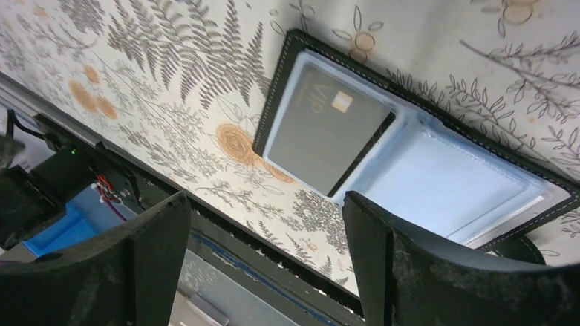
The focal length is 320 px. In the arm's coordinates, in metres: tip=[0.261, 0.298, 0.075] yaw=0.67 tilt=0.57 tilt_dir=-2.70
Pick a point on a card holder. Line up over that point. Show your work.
Card holder: at (454, 182)
Where the gripper would land: (322, 127)
Offset right in the image ~ 0.074 m
Offset up in the image ~ -0.005 m
Image right, in the arm's axes = (cos(yaw), sin(yaw)) = (cos(0.67), sin(0.67)) = (0.784, 0.621)
Image up, in the arm's axes = (-sin(yaw), cos(yaw)) = (-0.621, 0.784)
Move = offset right * image right + offset up * image up = 0.074 * (0.784, 0.621) + (-0.005) * (-0.621, 0.784) = (0.061, 0.042) m
Goal = tip + move = (0.261, 0.298) + (0.061, 0.042) = (0.322, 0.340) m
Distance to move = sqrt(0.061**2 + 0.042**2) = 0.074 m
Already lined up (within 0.02 m)? 0.074 >= 0.02, so no
